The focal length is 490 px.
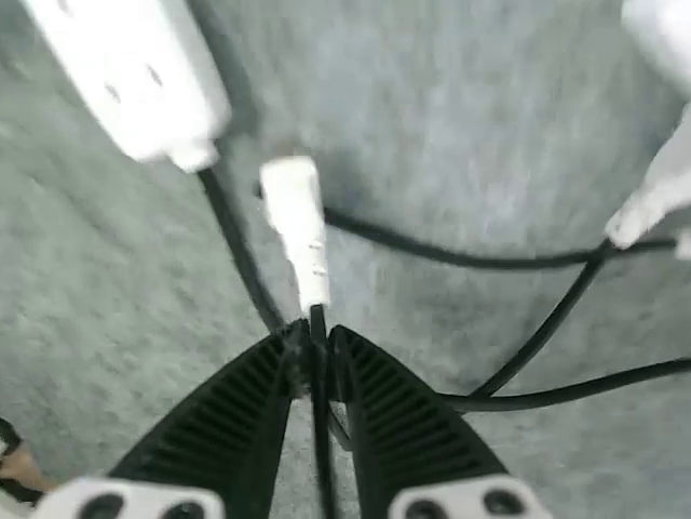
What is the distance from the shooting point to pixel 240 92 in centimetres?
13.8

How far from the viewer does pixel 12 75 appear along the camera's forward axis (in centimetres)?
14.0

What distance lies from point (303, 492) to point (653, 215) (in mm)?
175

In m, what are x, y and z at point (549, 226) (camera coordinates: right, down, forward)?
(0.059, -0.010, 0.150)

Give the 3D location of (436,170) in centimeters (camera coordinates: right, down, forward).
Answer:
(2.4, -2.7, 14.4)

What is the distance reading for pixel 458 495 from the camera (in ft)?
0.241

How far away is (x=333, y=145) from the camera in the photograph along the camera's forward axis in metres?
0.143

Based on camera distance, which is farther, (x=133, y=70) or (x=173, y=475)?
(x=133, y=70)

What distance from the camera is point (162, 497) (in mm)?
71

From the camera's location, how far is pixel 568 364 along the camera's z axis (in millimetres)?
175

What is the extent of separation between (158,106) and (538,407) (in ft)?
0.522

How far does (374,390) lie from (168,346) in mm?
105

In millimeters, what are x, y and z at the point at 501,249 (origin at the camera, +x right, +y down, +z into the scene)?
(46, -3, 155)

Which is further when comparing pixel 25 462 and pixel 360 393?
pixel 25 462

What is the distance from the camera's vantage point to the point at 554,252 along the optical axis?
0.154 meters

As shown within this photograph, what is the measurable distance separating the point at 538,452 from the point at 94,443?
18.4 cm

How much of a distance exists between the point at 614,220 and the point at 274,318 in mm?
112

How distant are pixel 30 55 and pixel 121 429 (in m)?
0.144

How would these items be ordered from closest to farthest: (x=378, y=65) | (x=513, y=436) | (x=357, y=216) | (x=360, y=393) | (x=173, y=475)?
(x=173, y=475) → (x=360, y=393) → (x=378, y=65) → (x=357, y=216) → (x=513, y=436)

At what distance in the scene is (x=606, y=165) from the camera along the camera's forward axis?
0.463 feet

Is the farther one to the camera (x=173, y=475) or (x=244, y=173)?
(x=244, y=173)

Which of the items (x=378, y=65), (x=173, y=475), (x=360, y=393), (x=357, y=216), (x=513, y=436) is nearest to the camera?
(x=173, y=475)

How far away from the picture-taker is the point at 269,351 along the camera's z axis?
0.373ft
